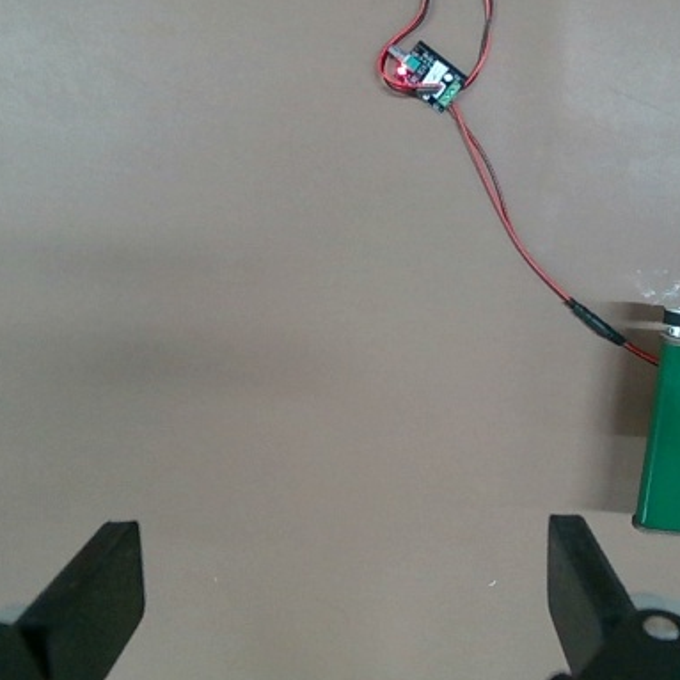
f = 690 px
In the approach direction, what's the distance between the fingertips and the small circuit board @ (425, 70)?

39.7cm

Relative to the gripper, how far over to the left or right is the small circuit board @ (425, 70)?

right 3.5cm

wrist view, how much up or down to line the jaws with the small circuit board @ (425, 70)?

up 18.9cm

